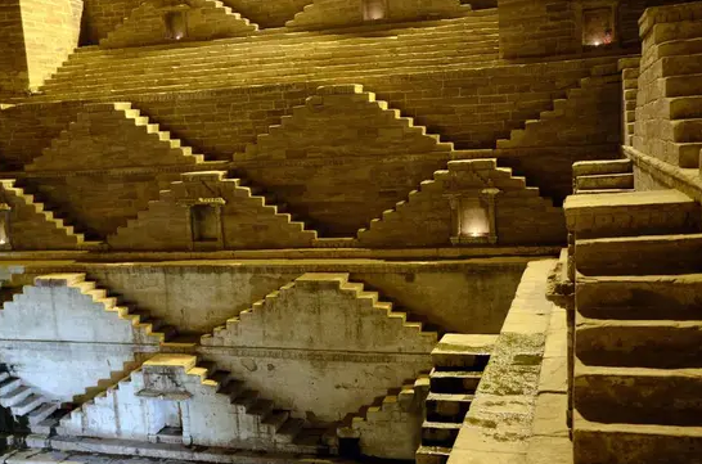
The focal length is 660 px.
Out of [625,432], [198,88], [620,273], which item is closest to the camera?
[625,432]

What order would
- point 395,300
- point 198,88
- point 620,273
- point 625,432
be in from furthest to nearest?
1. point 198,88
2. point 395,300
3. point 620,273
4. point 625,432

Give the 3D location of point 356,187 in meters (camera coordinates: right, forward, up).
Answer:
(0.11, 12.45, 0.84)

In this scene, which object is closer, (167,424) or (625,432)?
(625,432)

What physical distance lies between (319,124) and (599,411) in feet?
30.6

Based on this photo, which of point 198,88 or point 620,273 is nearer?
point 620,273

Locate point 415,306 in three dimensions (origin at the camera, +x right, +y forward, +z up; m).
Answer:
(1.11, 11.36, -1.27)

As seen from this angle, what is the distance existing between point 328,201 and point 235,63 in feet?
14.5

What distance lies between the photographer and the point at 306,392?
37.9ft

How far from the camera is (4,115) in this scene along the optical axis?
14.4 metres

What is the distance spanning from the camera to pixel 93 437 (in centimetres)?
1210

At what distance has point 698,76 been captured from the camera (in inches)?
220

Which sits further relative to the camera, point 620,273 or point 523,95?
point 523,95

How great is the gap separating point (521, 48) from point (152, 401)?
9.44 m

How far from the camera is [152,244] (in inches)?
503

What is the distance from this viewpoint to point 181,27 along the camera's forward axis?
55.4 ft

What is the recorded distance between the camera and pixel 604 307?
157 inches

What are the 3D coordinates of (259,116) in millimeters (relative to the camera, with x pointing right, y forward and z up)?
(-1823, 13145, 2294)

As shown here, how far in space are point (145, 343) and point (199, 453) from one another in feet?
7.20

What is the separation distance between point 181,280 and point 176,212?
1.31m

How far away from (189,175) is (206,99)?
1961mm

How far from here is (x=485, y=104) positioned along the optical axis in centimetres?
1227

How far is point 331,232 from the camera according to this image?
42.2 feet
